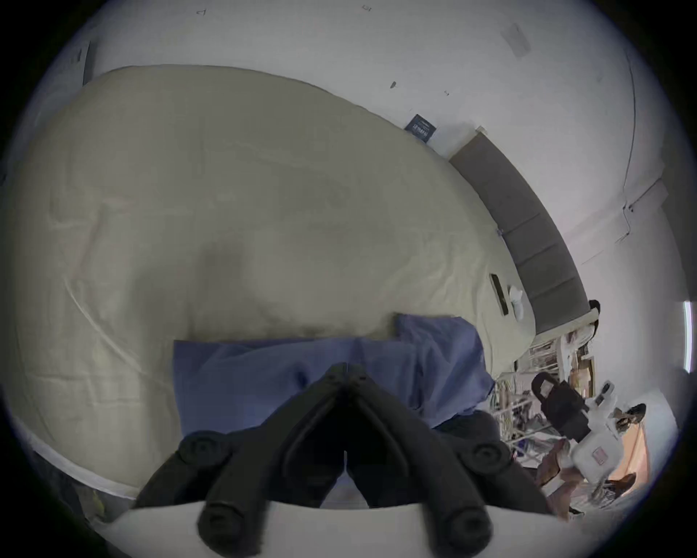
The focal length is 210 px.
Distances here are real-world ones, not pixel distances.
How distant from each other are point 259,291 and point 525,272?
1002mm

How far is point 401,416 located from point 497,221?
1.080 metres

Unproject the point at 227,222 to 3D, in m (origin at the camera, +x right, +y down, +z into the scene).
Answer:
(-0.134, -0.063, 0.197)

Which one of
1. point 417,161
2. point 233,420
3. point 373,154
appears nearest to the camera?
point 233,420

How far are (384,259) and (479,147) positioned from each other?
3.871ft

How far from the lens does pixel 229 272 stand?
0.180 meters

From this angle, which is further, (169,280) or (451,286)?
(451,286)

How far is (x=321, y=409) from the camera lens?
0.231 ft

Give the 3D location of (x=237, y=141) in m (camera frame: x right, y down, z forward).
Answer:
(-0.178, -0.220, 0.249)

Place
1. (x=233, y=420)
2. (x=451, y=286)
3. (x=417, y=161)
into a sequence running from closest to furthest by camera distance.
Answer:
1. (x=233, y=420)
2. (x=451, y=286)
3. (x=417, y=161)

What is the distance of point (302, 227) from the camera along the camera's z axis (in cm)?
24.8

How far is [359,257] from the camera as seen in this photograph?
27.9cm

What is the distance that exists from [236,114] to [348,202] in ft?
0.998

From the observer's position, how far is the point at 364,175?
386 mm

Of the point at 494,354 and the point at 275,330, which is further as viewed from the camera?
the point at 494,354

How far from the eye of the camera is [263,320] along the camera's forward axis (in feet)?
0.588

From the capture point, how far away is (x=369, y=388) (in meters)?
0.082

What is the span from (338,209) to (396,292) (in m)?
0.150

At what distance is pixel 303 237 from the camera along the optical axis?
9.56 inches

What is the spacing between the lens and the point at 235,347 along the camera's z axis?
14.7 cm

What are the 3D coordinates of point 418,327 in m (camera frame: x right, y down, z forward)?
(0.093, 0.063, 0.261)

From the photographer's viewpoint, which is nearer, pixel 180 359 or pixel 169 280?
pixel 180 359

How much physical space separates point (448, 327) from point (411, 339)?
0.081 meters
